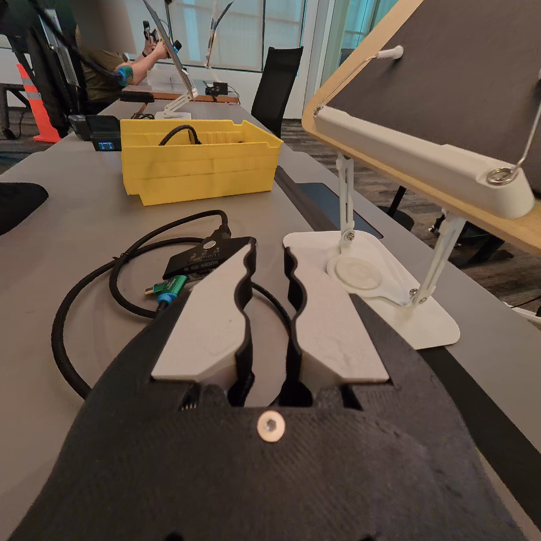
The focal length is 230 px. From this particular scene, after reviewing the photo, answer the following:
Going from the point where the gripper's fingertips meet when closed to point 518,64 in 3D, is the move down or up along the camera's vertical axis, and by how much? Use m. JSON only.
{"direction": "up", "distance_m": 0.124}

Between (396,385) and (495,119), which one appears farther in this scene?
(495,119)

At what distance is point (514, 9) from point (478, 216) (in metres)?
0.18

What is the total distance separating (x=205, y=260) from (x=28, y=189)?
0.43m

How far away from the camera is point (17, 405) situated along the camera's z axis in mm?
177

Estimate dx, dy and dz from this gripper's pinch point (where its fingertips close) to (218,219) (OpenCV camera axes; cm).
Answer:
(-9.4, -7.8, 25.9)

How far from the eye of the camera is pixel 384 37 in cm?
25.7

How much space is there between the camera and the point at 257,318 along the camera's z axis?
25.6 centimetres

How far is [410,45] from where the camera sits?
0.738 feet

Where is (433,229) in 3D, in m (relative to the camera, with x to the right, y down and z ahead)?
(1.295, -0.326, 1.807)

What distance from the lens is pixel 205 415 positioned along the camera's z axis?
0.05 metres

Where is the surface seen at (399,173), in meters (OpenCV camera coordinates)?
(0.102, -0.078, 0.181)

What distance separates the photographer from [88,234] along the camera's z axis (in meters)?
0.34

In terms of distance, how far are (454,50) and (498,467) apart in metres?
0.34

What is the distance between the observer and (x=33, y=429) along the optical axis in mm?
167

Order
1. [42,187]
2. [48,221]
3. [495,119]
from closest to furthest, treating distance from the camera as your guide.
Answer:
[495,119] → [48,221] → [42,187]

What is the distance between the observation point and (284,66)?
54.84 inches

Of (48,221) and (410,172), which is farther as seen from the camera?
(48,221)

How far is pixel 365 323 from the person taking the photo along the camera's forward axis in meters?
0.08

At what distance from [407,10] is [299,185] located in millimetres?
329

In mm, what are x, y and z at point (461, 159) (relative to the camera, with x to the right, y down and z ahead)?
(111, -64, 132)

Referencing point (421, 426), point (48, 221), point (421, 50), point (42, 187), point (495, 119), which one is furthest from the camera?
point (42, 187)

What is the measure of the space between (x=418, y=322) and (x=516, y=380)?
0.310ft

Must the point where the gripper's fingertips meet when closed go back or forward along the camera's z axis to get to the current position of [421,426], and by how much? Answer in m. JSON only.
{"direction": "back", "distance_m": 0.099}

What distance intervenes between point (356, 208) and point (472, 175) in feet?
1.24

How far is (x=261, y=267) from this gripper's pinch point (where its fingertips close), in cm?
16.8
